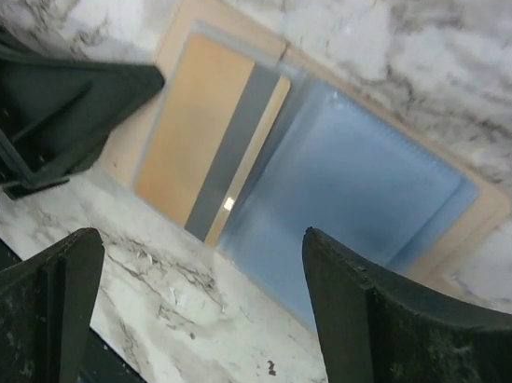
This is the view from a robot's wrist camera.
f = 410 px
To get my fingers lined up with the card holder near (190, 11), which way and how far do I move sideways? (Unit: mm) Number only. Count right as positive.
-6
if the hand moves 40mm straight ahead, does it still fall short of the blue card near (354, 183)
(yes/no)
no
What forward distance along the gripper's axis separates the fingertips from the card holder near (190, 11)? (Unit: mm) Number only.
101
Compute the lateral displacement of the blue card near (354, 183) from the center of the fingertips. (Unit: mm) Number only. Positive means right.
+62
